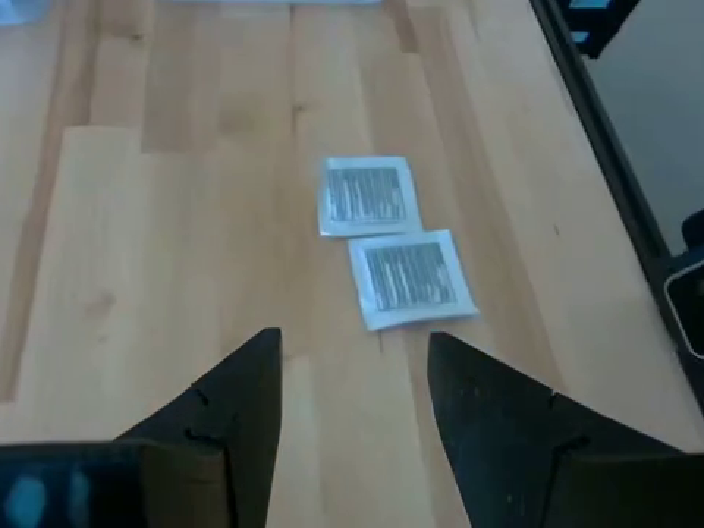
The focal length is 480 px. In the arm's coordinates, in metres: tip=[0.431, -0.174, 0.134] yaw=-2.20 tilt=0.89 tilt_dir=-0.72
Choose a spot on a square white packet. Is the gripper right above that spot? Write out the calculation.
Square white packet: at (412, 291)
Spot straight below the gripper: (312, 446)
Gap right in the image ~ 0.049 m
Gap up in the image ~ 0.073 m
Image right, in the arm's axes = (cos(yaw), sin(yaw)) = (cos(-2.20), sin(-2.20)) = (-0.589, -0.808)
Image up, in the arm's axes = (-sin(yaw), cos(yaw)) = (0.808, -0.589)
Move = gap right * image right + gap up * image up = 0.049 * (-0.589, -0.808) + 0.073 * (0.808, -0.589) = (0.030, -0.083) m
Goal = tip + move = (0.431, -0.174) + (0.030, -0.083) = (0.461, -0.257) m
Length of the move = sqrt(0.030**2 + (-0.083)**2) = 0.088 m
Lined up (within 0.02 m)? 0.088 >= 0.02, so no
